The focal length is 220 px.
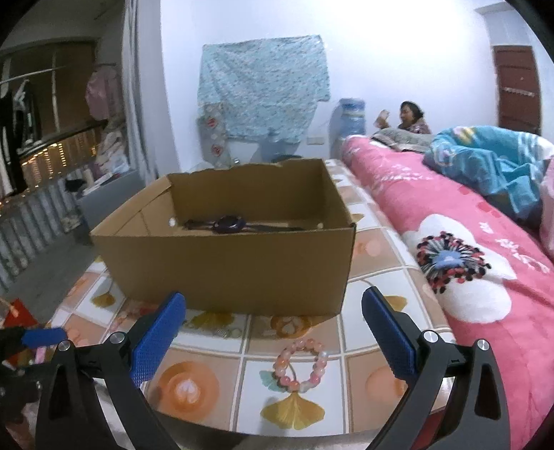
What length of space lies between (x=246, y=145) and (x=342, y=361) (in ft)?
7.532

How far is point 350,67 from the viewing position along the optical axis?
166.3cm

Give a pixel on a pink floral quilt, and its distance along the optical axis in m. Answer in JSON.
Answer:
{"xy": [453, 266], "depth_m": 0.217}

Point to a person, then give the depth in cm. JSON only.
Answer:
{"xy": [412, 118], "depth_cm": 139.9}

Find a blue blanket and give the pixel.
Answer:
(496,162)

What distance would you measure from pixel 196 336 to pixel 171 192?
0.948 feet

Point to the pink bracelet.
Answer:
(300, 364)

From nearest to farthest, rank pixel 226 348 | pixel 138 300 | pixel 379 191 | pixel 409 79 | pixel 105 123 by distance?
1. pixel 226 348
2. pixel 138 300
3. pixel 379 191
4. pixel 409 79
5. pixel 105 123

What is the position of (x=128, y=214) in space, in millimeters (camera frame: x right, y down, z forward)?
(-224, -18, 277)

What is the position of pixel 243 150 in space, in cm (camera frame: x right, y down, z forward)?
(-35.6, -79.5, 224.3)

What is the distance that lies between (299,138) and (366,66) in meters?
1.076

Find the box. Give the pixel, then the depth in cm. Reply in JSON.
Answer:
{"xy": [234, 266], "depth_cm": 19.9}

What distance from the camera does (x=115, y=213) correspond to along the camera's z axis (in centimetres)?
24.9

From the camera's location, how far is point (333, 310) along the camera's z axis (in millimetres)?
223

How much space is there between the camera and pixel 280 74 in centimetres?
181.4

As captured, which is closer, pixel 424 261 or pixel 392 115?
pixel 424 261

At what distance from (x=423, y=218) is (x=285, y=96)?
6.734 ft

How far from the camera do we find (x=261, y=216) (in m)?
0.415

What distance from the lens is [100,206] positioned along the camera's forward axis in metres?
1.209

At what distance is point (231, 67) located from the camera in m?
1.807

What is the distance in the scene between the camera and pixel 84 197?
3.507ft

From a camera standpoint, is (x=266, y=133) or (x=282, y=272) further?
(x=266, y=133)
